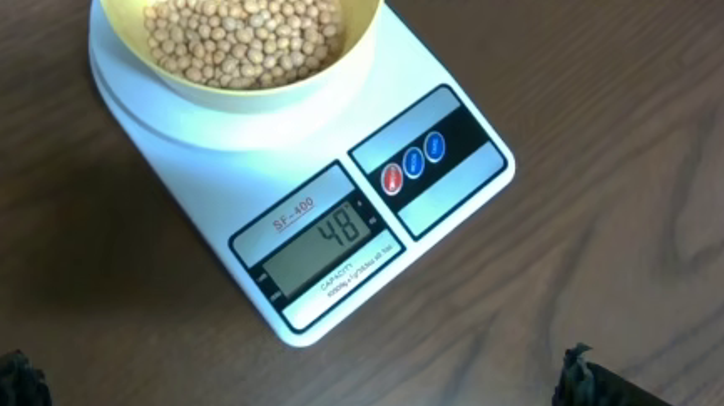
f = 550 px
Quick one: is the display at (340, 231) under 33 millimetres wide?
Yes.
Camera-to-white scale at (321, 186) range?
Approx. 263 millimetres.
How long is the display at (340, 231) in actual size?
Approx. 50 millimetres.
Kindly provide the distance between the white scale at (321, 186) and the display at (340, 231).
Approx. 23 millimetres.
